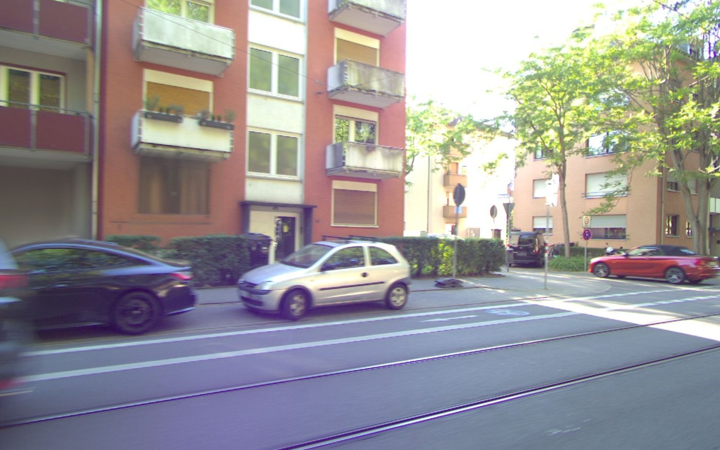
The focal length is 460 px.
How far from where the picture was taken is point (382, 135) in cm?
1862

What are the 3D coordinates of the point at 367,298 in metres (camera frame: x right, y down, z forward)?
(0.16, 1.62, 10.66)

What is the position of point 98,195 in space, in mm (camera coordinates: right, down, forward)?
(-7497, -815, 12957)

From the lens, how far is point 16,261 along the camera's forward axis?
2.95 meters

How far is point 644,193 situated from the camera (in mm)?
31342

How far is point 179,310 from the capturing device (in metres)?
7.69

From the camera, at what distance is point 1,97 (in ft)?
39.7

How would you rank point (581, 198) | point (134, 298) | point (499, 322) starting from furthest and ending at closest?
point (581, 198), point (499, 322), point (134, 298)

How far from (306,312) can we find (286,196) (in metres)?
8.09

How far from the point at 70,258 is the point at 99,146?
11.4m

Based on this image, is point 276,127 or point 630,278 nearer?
point 276,127

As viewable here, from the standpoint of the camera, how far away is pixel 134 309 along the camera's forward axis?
23.7 feet

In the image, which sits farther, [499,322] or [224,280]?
[224,280]

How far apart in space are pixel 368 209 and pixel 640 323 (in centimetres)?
1117

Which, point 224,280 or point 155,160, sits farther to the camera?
point 155,160

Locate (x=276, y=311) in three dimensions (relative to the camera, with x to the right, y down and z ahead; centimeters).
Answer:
(-160, 159, 878)

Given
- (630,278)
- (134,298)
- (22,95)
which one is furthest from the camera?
(630,278)

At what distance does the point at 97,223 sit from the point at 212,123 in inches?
168

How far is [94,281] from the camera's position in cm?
331

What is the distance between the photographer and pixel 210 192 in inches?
579

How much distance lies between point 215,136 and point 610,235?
29212mm

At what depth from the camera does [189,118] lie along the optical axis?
518 inches

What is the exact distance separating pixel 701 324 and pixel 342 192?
11660 millimetres
